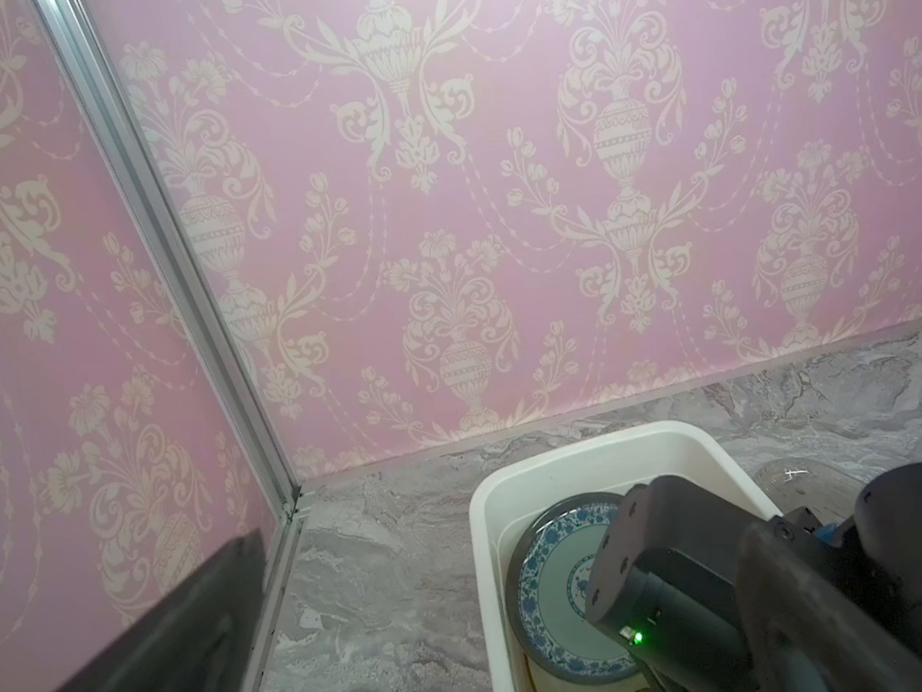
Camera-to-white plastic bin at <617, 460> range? Depth: 18.5 in.
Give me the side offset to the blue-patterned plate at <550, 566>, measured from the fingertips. Around 1.7 in to the right.
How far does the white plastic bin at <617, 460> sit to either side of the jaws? That's 4.7 in to the right.
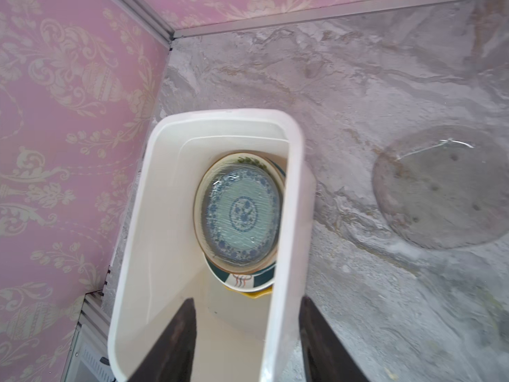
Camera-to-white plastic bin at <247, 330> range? Depth: 16.0 in.
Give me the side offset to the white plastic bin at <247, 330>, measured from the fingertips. Around 0.2 in to the right.
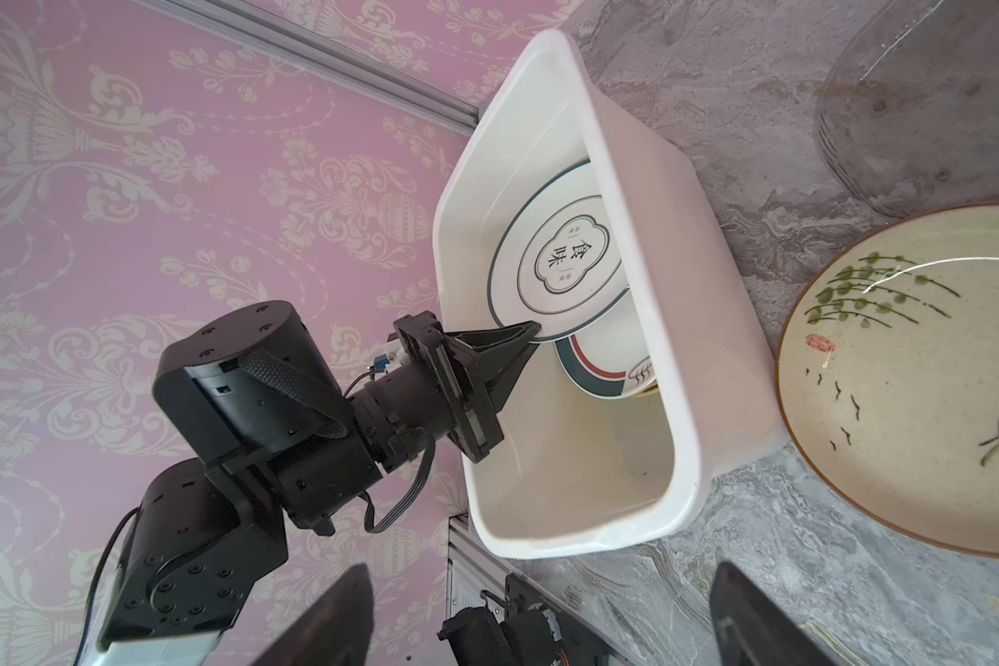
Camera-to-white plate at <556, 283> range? Depth: 14.2 in.
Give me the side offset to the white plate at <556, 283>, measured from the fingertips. Around 0.8 in to the right.
